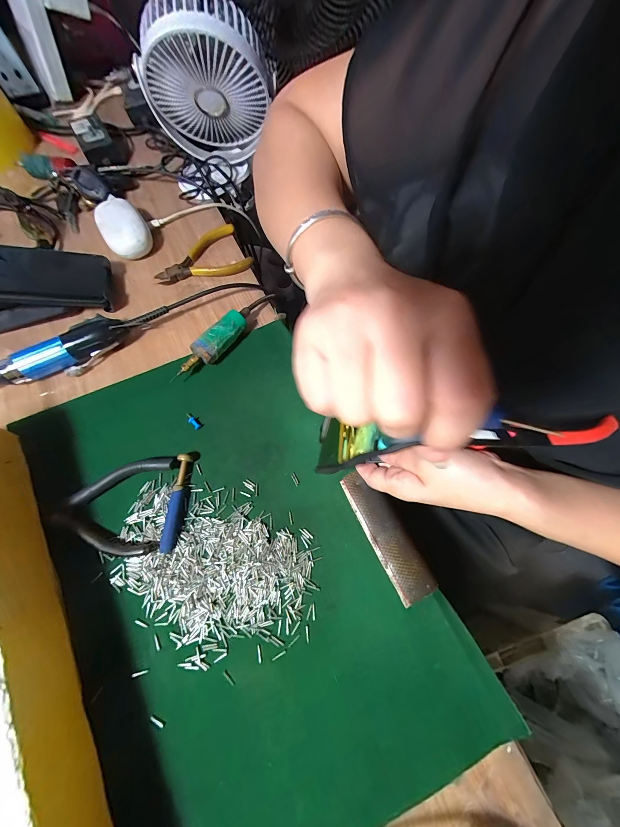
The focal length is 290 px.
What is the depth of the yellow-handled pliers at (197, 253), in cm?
38.4
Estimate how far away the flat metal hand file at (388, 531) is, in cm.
26.8
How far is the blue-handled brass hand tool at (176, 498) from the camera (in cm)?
27.2
